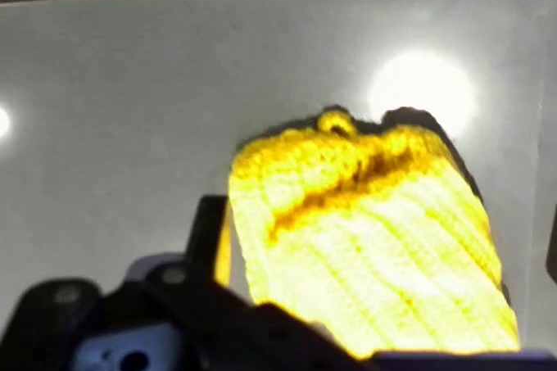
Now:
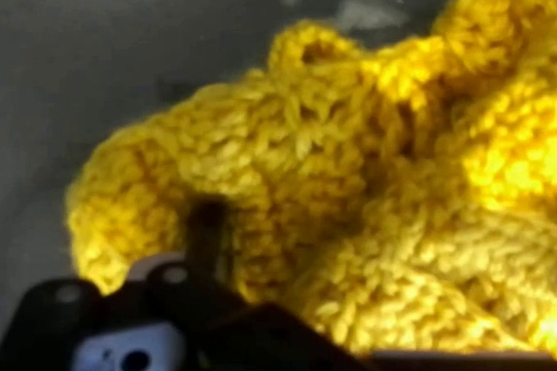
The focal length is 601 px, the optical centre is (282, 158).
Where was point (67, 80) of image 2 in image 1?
[241, 93]
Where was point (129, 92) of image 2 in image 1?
[263, 105]
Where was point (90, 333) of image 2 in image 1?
on the gripper
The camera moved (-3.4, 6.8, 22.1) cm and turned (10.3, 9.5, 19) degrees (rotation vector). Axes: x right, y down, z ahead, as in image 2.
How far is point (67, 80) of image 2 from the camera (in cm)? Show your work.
In image 1: (241, 93)
Lens distortion: small
Corrected for the turn = (241, 93) rotated by (-10.3, -9.5, -19) degrees = (139, 233)
Shift in y = 233 − 80 = 153 px
Pixels from centre = 233 − 158 = 75 px
Depth = (focal length × move down − pixels from centre × move ahead) / shift = (601 × 6.8 − 75 × 22.1) / 153 = (4086.8 − 1657.5) / 153 = 2429.3 / 153 = 15.9 cm
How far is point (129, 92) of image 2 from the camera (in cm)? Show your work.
In image 1: (263, 105)
Lens distortion: small
Corrected for the turn = (263, 105) rotated by (-10.3, -9.5, -19) degrees = (165, 238)
Shift in y = 238 − 92 = 146 px
Pixels from centre = 238 − 158 = 80 px
Depth = (focal length × move down − pixels from centre × move ahead) / shift = (601 × 6.8 − 80 × 22.1) / 146 = (4086.8 − 1768) / 146 = 2318.8 / 146 = 15.9 cm
